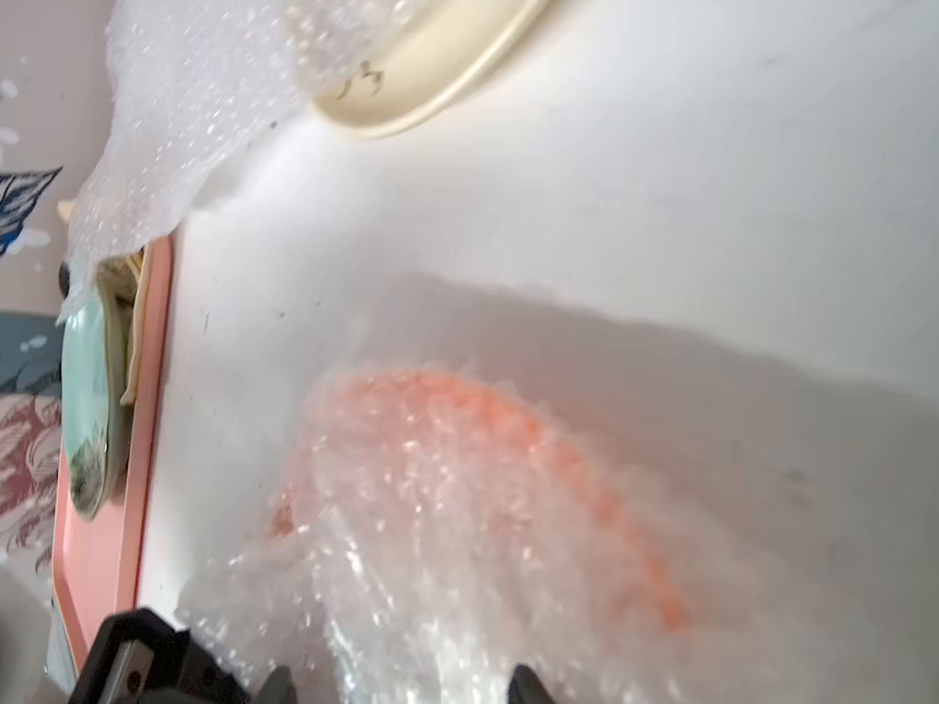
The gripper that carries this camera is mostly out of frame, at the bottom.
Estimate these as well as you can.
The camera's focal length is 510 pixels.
(1) Operator check: the cream round plate seen at <463, 34> left or right of TCP?
Solution: right
(2) Is the target, the bubble wrap seen at <247, 53>, left or right of where the fingers are?
Solution: left
(3) Work out how far the bubble wrap seen at <247, 53> is from the camera's viewpoint. I need it in cm. Just the number.
Solution: 19.9
(4) How far to go forward till I'm level with the cream round plate seen at <463, 34> (cm)? Just the number.
Solution: 9.6
(5) How far above or below the gripper's pointing line does the cream round plate seen at <463, 34> sit in the in-hand camera (cm)? Just the number. Use signs: + is up.
Solution: 11.0
